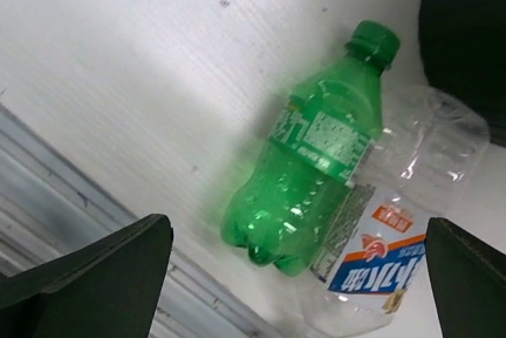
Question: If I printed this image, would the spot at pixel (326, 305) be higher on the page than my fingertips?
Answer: No.

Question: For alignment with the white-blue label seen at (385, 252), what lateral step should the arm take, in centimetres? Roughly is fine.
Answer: Right 5 centimetres.

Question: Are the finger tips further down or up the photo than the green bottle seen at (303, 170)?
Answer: Down.

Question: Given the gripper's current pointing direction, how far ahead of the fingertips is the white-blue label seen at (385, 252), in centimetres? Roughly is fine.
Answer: 6 centimetres.

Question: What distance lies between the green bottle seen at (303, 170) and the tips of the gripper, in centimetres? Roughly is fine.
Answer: 12 centimetres.

